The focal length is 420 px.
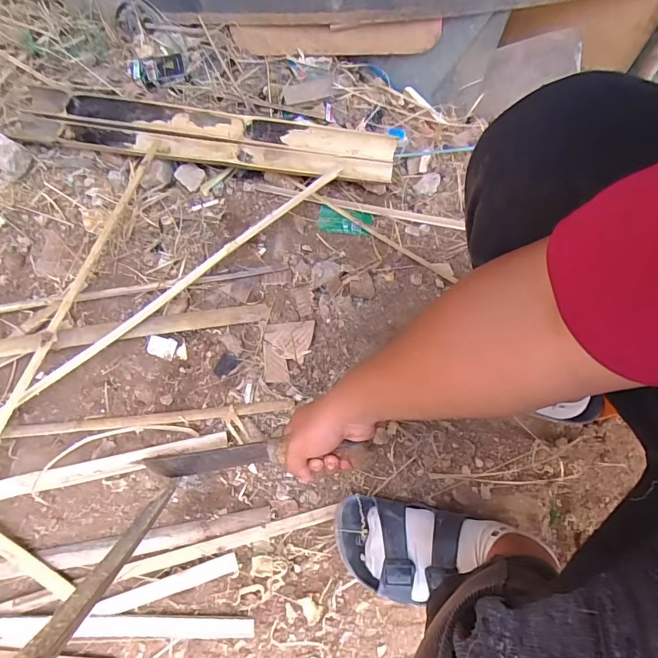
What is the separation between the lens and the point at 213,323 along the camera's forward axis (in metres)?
0.70

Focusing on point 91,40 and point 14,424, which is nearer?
point 14,424

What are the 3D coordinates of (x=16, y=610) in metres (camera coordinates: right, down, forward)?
(-0.403, 0.363, 0.538)

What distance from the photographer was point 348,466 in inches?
18.34

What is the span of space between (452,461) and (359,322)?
0.26m

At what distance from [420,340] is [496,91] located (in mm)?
765

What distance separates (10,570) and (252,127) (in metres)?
0.80

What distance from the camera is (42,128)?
843 millimetres

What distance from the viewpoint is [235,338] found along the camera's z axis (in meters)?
0.68

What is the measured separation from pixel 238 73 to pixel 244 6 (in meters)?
0.13

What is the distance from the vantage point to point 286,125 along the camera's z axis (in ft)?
2.63

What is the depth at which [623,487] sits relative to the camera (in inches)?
23.58

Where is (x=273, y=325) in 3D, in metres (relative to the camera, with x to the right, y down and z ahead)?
(-0.094, -0.006, 0.700)

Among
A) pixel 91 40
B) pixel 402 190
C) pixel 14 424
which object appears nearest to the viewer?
pixel 14 424

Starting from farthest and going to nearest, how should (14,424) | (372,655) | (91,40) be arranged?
(91,40), (14,424), (372,655)

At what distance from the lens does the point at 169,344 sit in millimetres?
702

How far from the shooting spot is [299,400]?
636 mm

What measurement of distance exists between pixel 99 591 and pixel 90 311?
0.55m

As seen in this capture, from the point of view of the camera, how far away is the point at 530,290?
0.922 feet

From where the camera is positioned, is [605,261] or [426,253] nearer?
[605,261]

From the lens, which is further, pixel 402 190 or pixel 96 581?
pixel 402 190

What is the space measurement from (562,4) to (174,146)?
2.462 ft

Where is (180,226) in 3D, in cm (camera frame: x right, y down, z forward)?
(-28.4, -19.6, 79.9)
